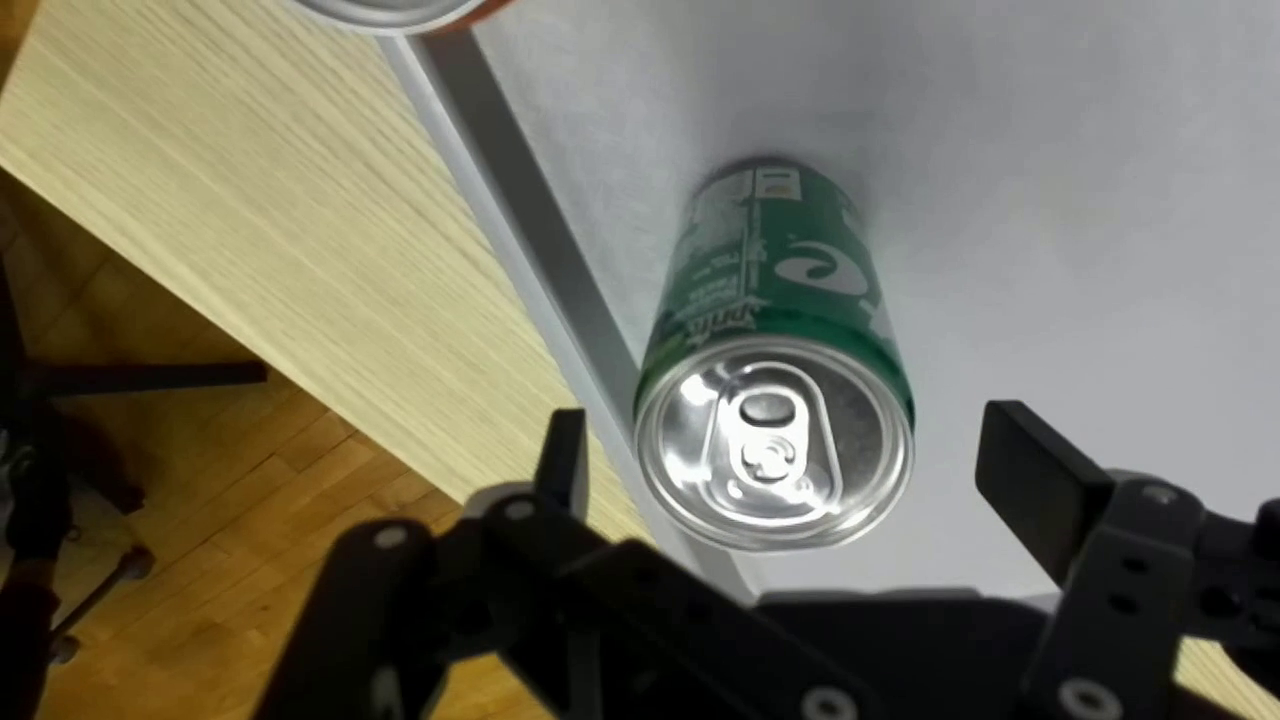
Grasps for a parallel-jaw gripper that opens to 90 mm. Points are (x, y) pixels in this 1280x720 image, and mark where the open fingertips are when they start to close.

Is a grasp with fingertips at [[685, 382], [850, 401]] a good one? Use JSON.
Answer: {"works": false, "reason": "too_narrow"}

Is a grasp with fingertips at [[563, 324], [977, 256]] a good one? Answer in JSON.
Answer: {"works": true}

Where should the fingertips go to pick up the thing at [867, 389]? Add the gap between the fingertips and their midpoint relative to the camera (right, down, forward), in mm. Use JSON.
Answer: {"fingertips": [[606, 369], [947, 368]], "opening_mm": 76, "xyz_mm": [28, 4, 165]}

